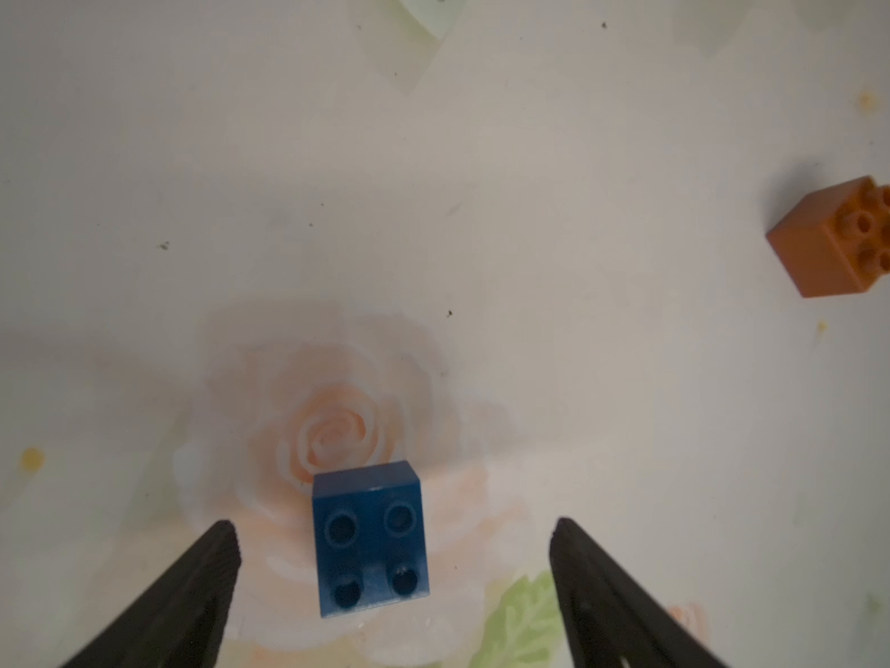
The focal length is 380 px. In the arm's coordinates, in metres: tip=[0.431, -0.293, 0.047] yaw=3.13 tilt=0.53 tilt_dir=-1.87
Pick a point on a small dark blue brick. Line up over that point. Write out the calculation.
Small dark blue brick: at (366, 502)
Where the gripper would land: (392, 523)
Error right in the picture ~ -0.007 m
Error up in the picture ~ 0.006 m
Picture right, in the arm's axes = (cos(yaw), sin(yaw)) = (cos(3.13), sin(3.13)) = (-1.000, 0.012)
Picture up, in the arm's axes = (-sin(yaw), cos(yaw)) = (-0.012, -1.000)
Move = error right * picture right + error up * picture up = -0.007 * (-1.000, 0.012) + 0.006 * (-0.012, -1.000) = (0.007, -0.006) m
New position = tip + move = (0.431, -0.293) + (0.007, -0.006) = (0.438, -0.299) m
Length of the move = sqrt(0.007**2 + (-0.006)**2) = 0.009 m
Lined up to begin with (within 0.02 m)? 0.009 < 0.02, so yes
